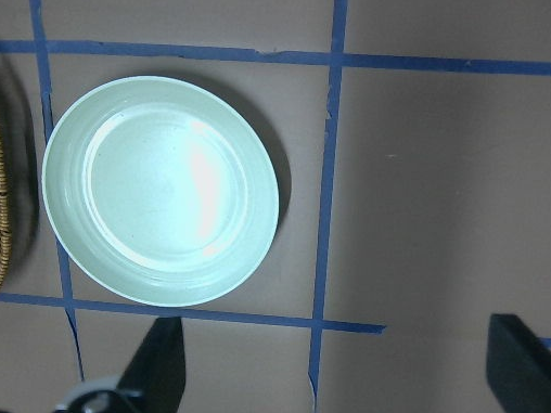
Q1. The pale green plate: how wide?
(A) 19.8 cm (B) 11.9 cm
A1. (A) 19.8 cm

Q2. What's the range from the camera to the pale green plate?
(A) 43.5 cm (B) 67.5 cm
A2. (A) 43.5 cm

